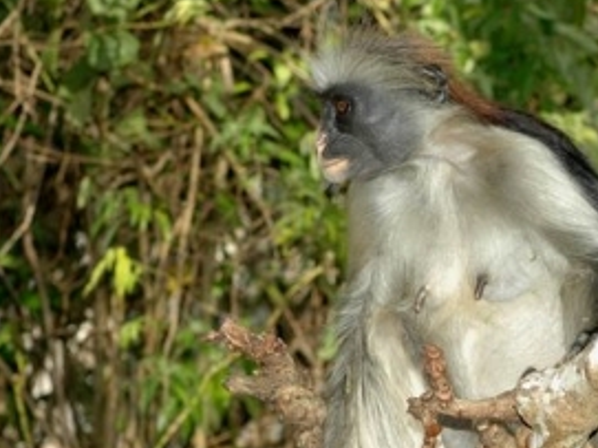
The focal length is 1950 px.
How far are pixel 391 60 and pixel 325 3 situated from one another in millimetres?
1633

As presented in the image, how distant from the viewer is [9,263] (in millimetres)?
5271

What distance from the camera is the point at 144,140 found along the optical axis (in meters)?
5.15

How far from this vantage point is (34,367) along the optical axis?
5486 millimetres

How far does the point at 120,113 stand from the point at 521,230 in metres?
2.13

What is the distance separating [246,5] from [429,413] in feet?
10.5

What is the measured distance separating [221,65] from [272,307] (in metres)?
0.68

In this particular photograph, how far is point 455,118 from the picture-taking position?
3.61m

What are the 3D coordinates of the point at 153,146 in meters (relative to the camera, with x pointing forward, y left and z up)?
(5.17, 0.38, 0.20)

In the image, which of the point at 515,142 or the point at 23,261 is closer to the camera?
the point at 515,142

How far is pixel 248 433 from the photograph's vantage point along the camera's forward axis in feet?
17.8

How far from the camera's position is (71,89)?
503cm

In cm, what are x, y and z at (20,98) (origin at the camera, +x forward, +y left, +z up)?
(508, 71, 32)

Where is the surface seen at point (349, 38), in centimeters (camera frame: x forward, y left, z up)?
(380, -10, 36)

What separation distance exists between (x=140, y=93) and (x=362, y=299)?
74.6 inches

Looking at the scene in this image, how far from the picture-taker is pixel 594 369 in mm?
2183

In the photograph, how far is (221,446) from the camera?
539 cm

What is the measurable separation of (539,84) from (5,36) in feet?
4.59

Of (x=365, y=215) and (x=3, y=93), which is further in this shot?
(x=3, y=93)

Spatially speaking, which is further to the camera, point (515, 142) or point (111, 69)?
point (111, 69)

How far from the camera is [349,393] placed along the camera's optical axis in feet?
11.3
